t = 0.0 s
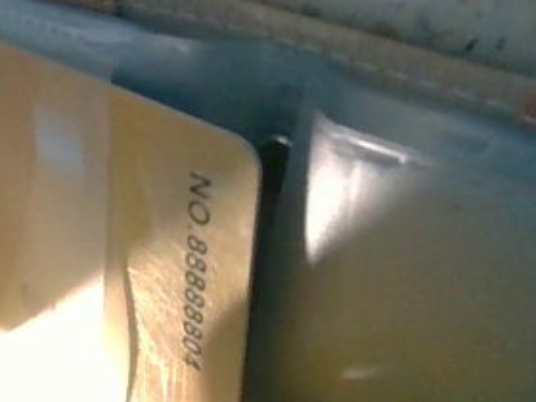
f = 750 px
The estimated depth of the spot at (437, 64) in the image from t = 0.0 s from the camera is 0.070 m.
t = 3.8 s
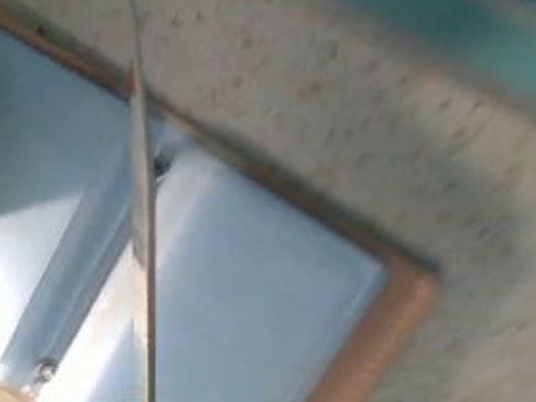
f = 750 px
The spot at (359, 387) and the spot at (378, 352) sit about 0.011 m from each other.
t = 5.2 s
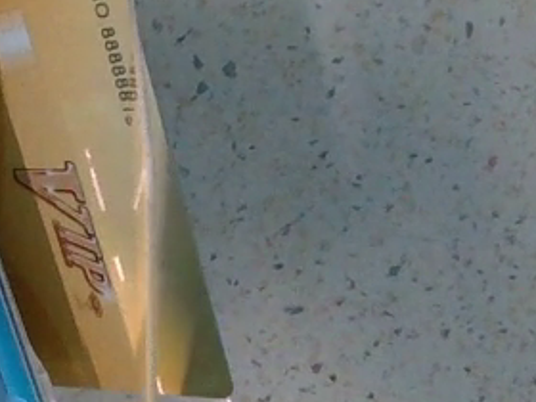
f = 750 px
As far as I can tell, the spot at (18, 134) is 0.138 m from the camera.
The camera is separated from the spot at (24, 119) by 0.137 m.
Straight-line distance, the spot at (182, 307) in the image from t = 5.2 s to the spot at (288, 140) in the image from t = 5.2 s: 0.090 m.
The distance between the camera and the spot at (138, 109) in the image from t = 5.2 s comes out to 0.120 m.
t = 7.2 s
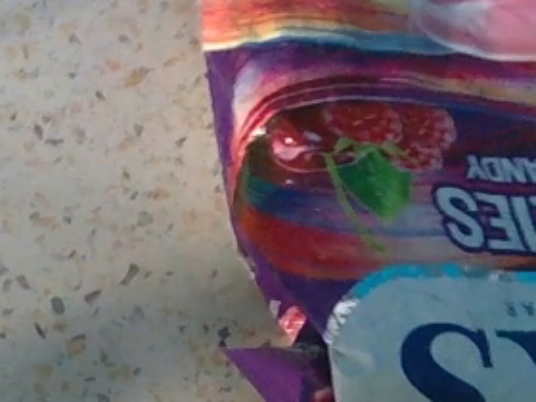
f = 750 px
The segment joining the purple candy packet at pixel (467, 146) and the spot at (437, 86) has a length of 0.012 m.
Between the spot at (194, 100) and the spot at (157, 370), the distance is 0.057 m.
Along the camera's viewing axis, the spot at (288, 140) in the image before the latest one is 0.208 m out.
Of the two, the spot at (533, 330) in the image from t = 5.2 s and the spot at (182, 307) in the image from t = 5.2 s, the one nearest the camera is the spot at (182, 307) in the image from t = 5.2 s.
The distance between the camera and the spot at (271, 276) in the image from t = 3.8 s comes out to 0.201 m.
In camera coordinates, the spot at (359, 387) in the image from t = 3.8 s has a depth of 0.209 m.
